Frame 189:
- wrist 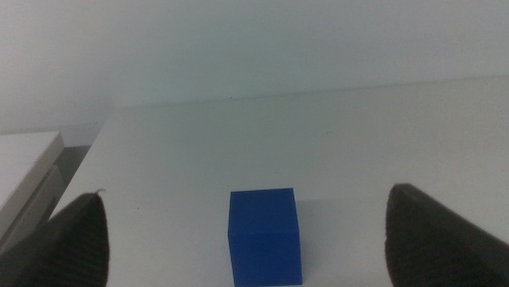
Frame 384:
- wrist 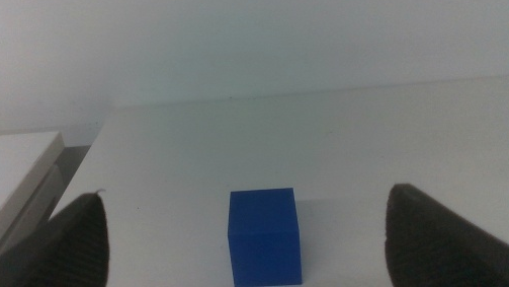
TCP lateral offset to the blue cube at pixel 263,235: Right: 1.8 cm.
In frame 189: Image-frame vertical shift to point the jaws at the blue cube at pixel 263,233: Down.
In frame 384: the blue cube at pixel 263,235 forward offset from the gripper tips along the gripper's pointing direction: 15.8 cm.
